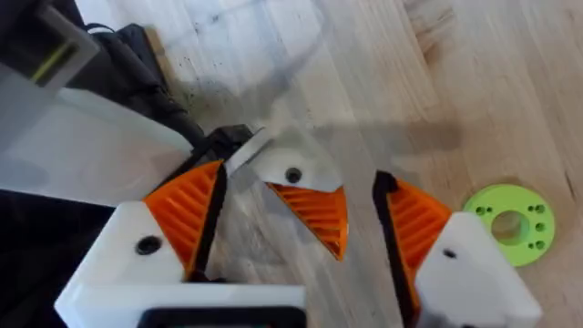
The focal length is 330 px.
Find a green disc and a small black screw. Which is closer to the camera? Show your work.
Green disc: at (508, 204), depth: about 34.7 cm
Small black screw: at (292, 173), depth: about 21.8 cm
Comparison: 21.8 < 34.7
Closer: small black screw
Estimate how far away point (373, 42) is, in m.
0.369
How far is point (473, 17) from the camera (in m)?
0.352
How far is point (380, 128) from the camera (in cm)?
37.7
